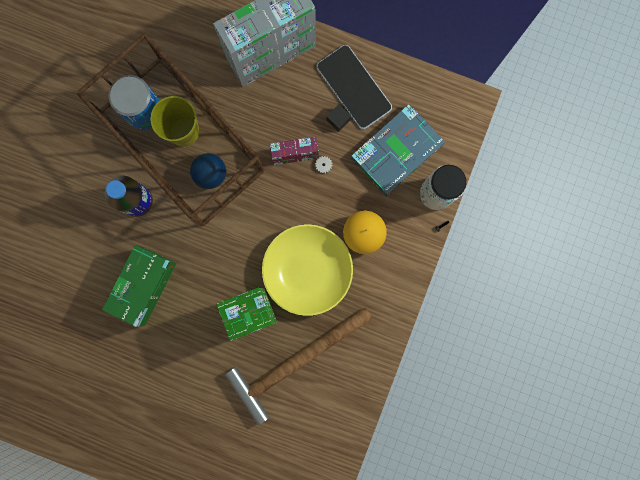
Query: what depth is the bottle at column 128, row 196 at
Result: 1.29 metres.
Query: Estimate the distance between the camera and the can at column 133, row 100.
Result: 1.31 metres.
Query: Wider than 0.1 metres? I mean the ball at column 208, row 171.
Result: No.
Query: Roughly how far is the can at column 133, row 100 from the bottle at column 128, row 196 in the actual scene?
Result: 0.17 metres.
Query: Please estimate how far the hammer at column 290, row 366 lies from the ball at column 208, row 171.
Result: 0.38 metres.
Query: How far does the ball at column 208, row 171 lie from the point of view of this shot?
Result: 1.35 metres.
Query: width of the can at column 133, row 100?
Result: 0.09 metres.
